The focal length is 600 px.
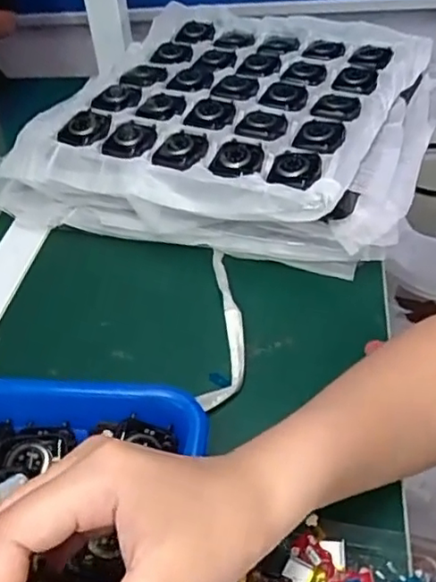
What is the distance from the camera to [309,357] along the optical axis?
42.5 cm

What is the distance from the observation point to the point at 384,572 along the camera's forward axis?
30.9cm

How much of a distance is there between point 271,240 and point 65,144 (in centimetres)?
19.2

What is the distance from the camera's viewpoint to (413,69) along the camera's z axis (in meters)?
0.548

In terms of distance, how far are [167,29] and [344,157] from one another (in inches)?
11.45

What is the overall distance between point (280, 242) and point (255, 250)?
2.1 cm

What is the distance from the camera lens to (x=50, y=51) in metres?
1.197

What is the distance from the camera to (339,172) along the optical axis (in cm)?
45.0

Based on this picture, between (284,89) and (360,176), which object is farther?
(284,89)

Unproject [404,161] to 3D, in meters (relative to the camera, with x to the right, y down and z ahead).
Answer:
(0.150, -0.104, 0.494)

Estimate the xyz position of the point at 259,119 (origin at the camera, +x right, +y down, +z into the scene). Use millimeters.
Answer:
(34, -140, 498)

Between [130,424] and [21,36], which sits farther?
[21,36]

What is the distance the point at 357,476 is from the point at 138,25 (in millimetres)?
1048

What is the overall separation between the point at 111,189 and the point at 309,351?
0.207 m

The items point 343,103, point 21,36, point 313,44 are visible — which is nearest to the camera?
point 343,103

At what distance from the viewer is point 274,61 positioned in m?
0.574

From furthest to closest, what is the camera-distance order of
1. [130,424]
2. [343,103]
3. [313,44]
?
1. [313,44]
2. [343,103]
3. [130,424]

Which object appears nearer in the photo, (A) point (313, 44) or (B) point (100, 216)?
(B) point (100, 216)

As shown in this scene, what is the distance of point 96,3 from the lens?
69.6 cm

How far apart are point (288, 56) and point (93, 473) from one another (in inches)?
18.45

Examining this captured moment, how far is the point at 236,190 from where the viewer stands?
0.448 m

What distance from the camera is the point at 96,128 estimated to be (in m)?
0.517

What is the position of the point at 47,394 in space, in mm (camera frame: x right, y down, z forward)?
(-103, 63, 361)
